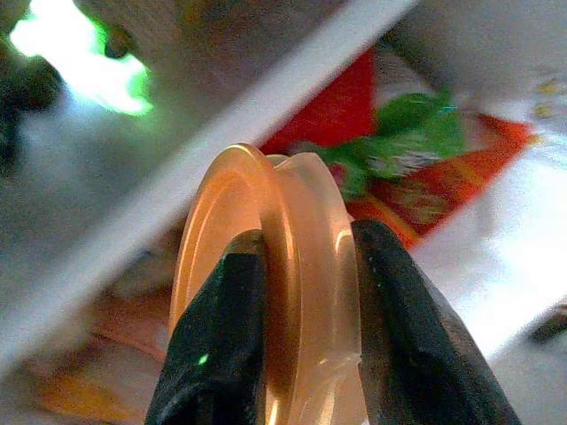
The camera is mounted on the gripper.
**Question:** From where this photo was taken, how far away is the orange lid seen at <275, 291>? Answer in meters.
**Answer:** 0.082

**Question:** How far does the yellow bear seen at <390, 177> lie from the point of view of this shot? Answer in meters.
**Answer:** yellow bear not visible

